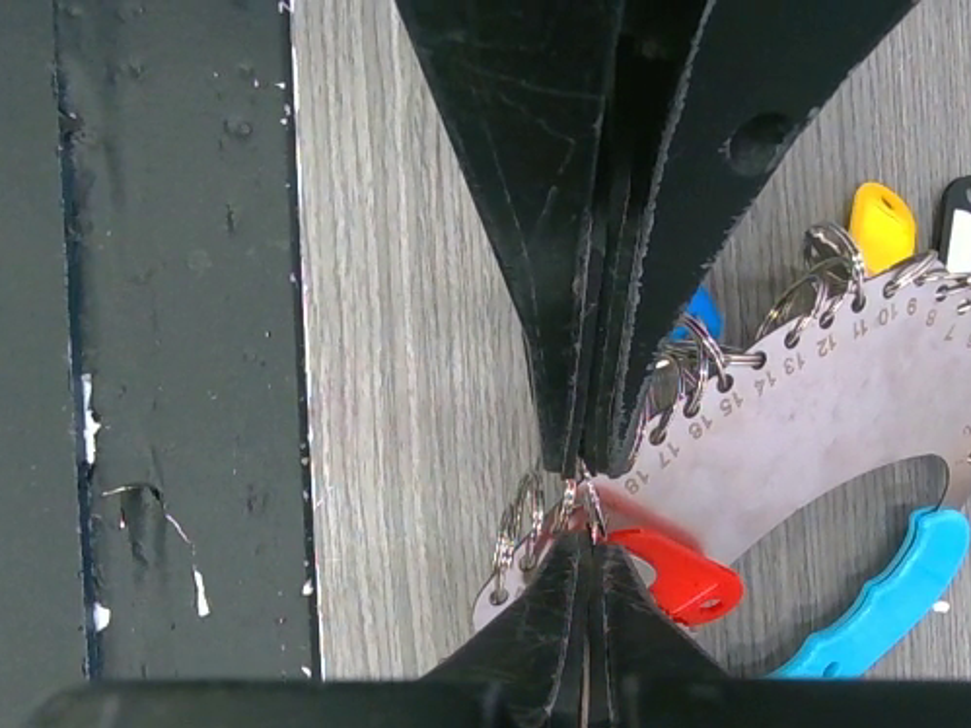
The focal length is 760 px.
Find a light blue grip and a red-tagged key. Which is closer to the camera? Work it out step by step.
Light blue grip: at (903, 592), depth ≈ 22.6 cm
Red-tagged key: at (697, 588), depth ≈ 17.5 cm
Depths: 17.5 < 22.6
Closer to the camera: red-tagged key
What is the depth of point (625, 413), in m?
0.131
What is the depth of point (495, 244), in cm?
9.9
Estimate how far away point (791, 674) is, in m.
0.220
